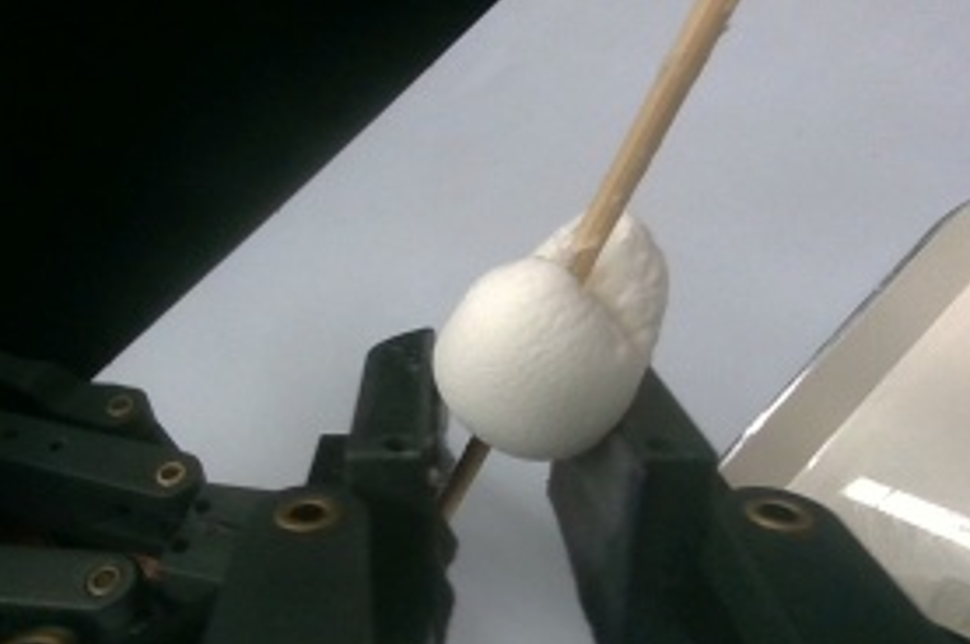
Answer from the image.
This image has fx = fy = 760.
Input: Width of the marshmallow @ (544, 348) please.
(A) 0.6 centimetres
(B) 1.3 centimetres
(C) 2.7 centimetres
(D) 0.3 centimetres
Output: C
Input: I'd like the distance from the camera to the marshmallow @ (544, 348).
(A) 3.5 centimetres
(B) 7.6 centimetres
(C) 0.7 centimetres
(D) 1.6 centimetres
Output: B
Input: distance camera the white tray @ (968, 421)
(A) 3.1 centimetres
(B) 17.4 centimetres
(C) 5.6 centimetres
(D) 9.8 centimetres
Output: B
